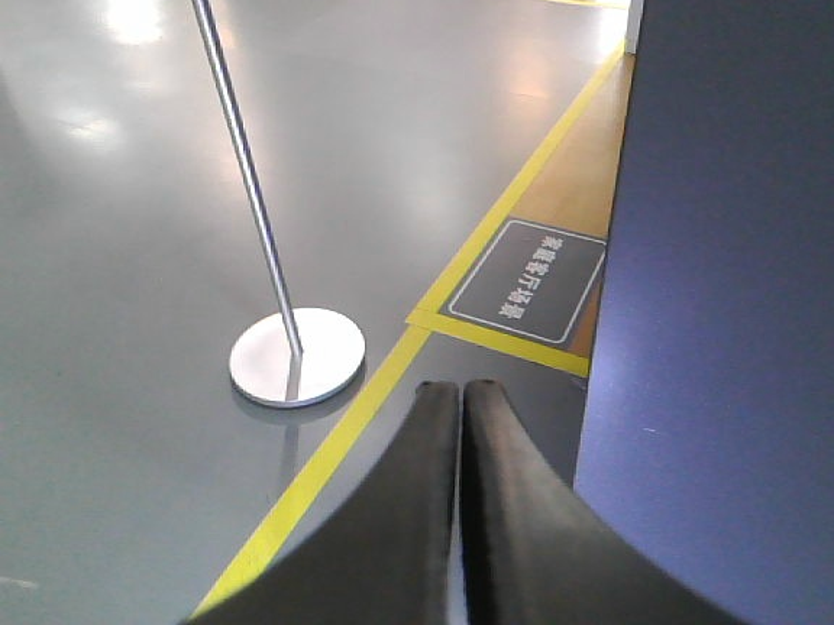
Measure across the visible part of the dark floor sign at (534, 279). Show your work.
Physical size ≈ 29.3 cm
Edges: (477, 263), (587, 295)
Apparent size = sqrt((587 - 477)^2 + (295 - 263)^2) = 115 px
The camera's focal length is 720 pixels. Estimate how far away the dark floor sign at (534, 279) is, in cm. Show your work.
Distance from the camera = focal length * physical size / apparent size = 720 * 29.3 / 115 = 183.4 cm
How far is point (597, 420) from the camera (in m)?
0.681
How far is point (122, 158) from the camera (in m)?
2.323
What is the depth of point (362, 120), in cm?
256.7
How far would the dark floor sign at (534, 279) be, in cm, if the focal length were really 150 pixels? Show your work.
Distance from the camera = focal length * physical size / apparent size = 150 * 29.3 / 115 = 38.2 cm
